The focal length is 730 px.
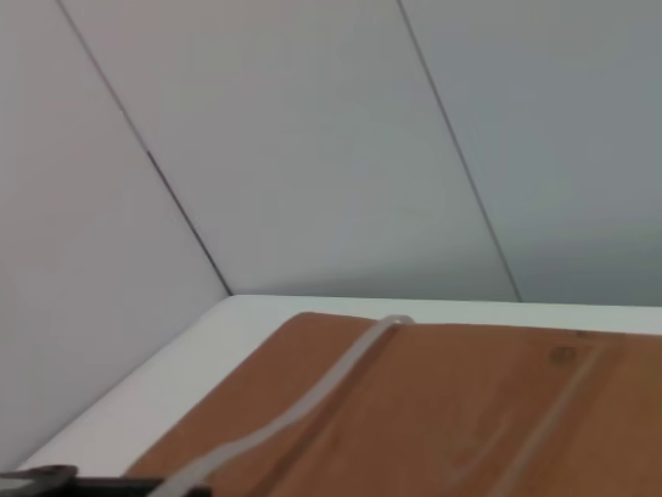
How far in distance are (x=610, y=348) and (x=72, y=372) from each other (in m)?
0.683

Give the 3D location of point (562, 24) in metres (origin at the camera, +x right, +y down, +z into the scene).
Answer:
(0.162, -0.156, 0.512)

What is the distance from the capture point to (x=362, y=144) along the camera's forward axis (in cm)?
67.5

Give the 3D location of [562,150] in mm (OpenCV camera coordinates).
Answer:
(181, -77, 570)

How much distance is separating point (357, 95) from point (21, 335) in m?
0.445

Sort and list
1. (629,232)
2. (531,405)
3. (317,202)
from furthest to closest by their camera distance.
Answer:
(317,202)
(629,232)
(531,405)

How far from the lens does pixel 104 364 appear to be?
34.25 inches

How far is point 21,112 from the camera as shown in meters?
0.810

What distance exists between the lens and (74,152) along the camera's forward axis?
33.65 inches

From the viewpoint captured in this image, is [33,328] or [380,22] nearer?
[380,22]

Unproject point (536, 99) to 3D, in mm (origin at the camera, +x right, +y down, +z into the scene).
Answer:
(158, -115, 562)

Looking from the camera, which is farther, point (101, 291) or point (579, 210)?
point (101, 291)

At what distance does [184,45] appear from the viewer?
769 mm

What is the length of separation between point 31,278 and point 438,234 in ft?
1.474

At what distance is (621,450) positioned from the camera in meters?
0.253

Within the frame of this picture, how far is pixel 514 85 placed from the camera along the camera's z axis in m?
0.570

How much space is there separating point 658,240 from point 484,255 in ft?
0.543

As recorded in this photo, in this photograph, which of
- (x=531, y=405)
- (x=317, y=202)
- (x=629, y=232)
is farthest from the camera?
(x=317, y=202)

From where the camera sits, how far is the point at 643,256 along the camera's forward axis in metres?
0.578

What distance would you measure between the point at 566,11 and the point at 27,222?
0.590 meters

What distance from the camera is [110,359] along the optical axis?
87.5cm

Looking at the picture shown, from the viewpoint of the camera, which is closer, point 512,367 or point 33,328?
point 512,367

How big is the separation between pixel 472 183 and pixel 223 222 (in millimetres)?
378
